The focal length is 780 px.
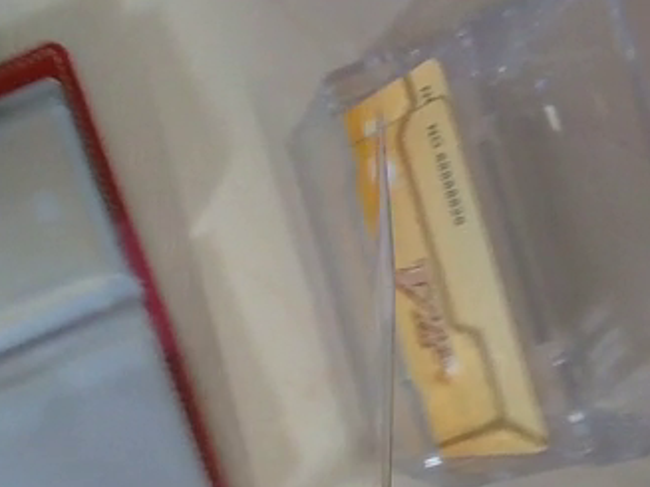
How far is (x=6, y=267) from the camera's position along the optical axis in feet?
0.774

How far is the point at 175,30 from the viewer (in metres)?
0.242

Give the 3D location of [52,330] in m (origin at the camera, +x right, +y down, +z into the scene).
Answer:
(-0.079, 0.026, 0.233)

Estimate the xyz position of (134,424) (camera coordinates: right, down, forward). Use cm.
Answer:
(-5.5, 5.2, 22.7)

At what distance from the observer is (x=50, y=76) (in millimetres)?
245

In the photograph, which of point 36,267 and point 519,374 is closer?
point 519,374

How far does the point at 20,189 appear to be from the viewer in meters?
0.237

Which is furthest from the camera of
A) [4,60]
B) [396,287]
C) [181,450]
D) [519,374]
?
[4,60]

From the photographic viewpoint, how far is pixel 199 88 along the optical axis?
0.787 ft

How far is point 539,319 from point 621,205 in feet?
0.210

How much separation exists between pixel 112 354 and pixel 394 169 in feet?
0.329

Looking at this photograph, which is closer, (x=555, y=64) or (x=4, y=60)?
(x=555, y=64)

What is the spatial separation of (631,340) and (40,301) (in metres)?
0.171

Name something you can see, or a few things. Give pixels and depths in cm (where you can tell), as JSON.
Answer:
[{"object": "thin whitish credit card", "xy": [386, 352]}, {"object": "clear plastic box", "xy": [579, 213]}, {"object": "tan credit card", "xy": [438, 273], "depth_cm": 19.0}, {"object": "holder", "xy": [4, 352], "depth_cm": 23.4}]

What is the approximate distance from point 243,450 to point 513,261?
0.337 feet

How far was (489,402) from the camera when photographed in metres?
0.182

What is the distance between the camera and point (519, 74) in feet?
0.590

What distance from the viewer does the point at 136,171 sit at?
0.791 feet
